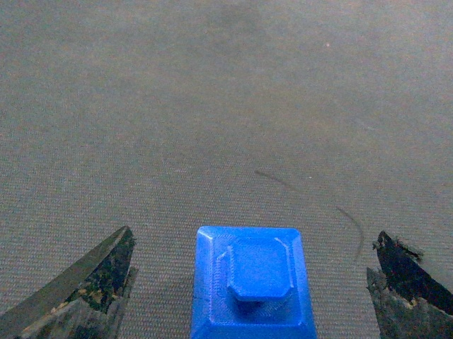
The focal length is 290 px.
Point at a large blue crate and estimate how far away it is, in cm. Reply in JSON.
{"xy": [252, 293], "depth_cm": 8.9}
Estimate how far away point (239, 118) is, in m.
0.280
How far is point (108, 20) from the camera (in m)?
0.387
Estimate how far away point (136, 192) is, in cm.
21.4
